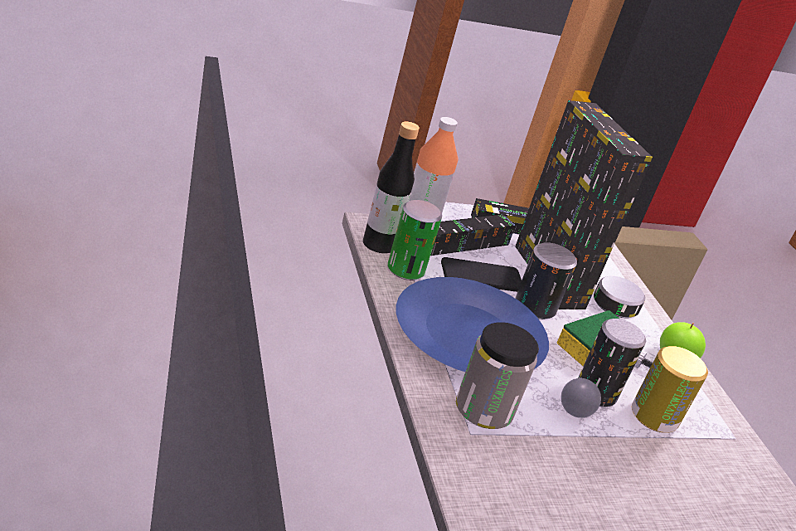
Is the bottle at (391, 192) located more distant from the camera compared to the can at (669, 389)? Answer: yes
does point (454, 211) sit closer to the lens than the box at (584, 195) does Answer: no
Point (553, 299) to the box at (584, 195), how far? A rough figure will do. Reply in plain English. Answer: Looks like 18 cm.
